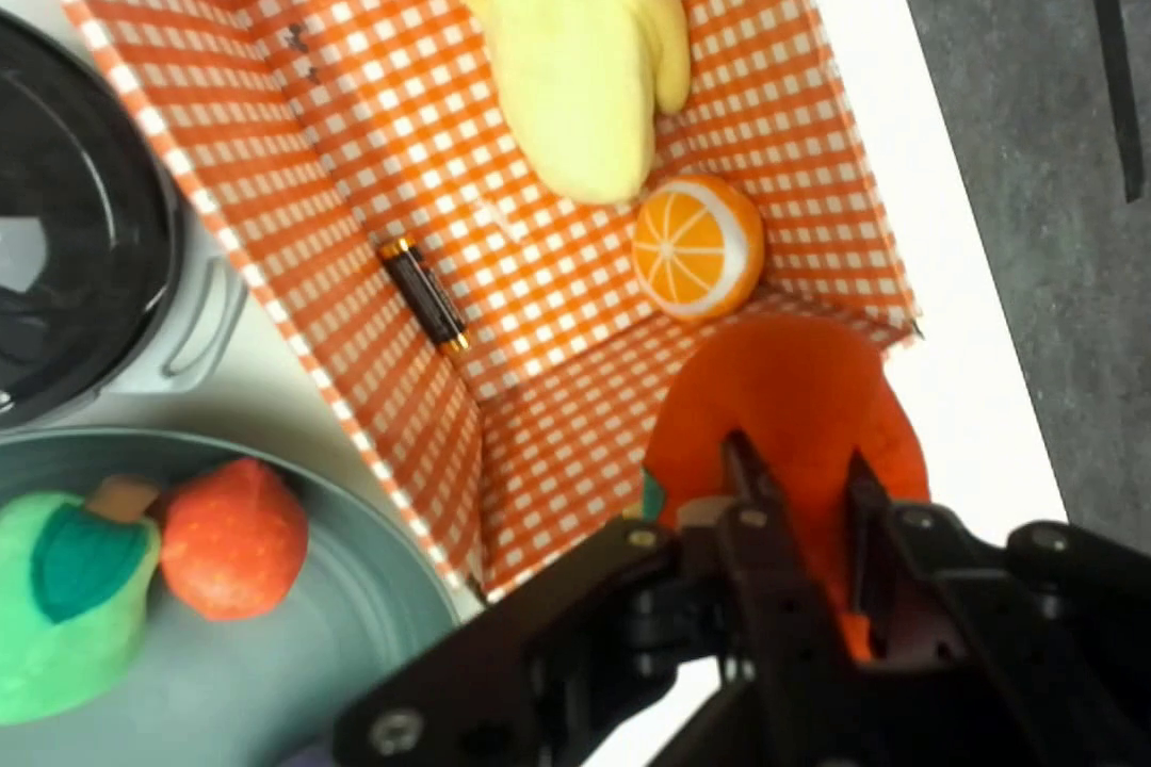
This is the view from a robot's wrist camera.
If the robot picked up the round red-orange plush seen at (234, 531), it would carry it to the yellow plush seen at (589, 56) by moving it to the right in the frame.
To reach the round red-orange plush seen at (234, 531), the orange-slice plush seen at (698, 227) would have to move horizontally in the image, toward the left.
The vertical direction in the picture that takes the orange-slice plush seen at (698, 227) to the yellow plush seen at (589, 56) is up.
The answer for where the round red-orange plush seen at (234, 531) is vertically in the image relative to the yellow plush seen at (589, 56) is down.
